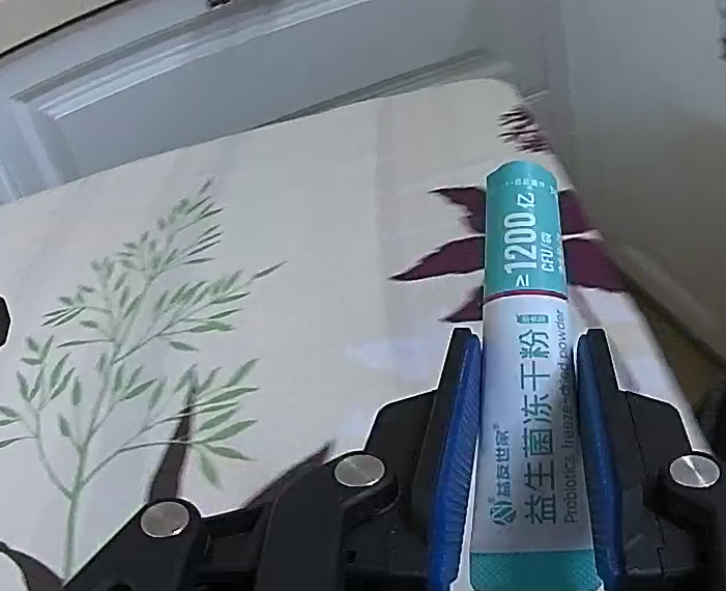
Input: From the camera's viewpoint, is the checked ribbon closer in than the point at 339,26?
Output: Not in view.
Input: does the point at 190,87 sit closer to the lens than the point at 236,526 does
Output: Nope.
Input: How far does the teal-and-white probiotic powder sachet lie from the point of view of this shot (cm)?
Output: 11.5 cm.
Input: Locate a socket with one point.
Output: Not in view.
